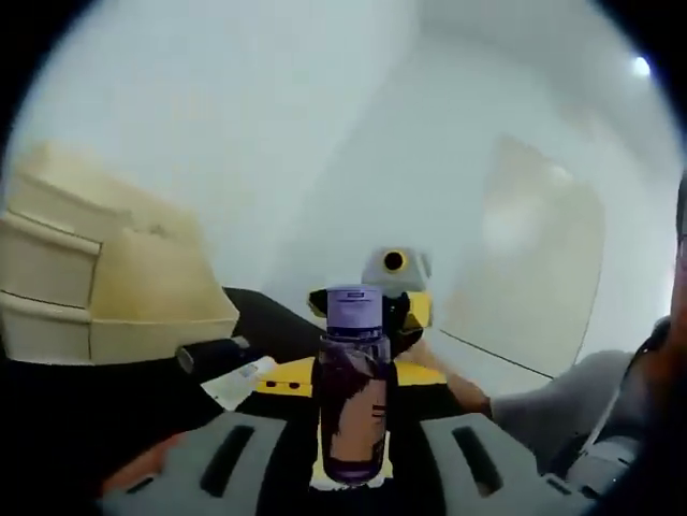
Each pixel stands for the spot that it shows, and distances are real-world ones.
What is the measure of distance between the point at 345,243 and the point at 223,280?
361 mm

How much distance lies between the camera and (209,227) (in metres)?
0.428

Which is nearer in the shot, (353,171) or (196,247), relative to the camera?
(196,247)

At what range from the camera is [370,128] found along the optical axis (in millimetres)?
707

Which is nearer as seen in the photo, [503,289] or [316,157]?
[503,289]

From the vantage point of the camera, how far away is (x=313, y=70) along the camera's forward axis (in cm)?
43.9

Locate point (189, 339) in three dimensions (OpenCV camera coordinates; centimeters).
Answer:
(-18.6, 9.3, 20.7)

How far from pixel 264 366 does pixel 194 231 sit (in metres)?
0.266

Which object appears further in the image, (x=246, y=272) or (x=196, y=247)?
(x=246, y=272)

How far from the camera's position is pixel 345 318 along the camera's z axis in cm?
10.2

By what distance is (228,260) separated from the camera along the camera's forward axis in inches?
20.65

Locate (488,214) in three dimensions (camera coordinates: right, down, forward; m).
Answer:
(0.424, -0.135, 0.584)

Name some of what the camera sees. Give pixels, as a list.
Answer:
- purple bottle [351,397]

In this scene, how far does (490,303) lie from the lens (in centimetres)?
55.1

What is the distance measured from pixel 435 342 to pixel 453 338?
0.054 metres

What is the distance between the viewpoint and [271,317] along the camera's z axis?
522 millimetres

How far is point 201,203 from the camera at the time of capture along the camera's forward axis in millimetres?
380

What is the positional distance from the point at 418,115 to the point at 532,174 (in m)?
0.467
